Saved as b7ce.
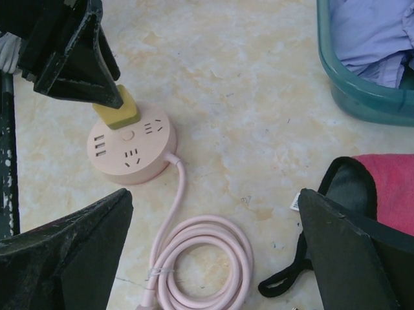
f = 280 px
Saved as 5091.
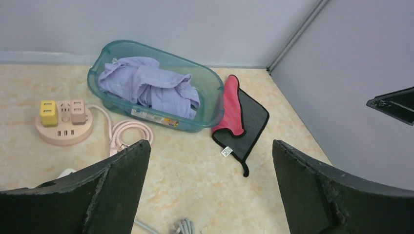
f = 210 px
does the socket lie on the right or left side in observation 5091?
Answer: Left
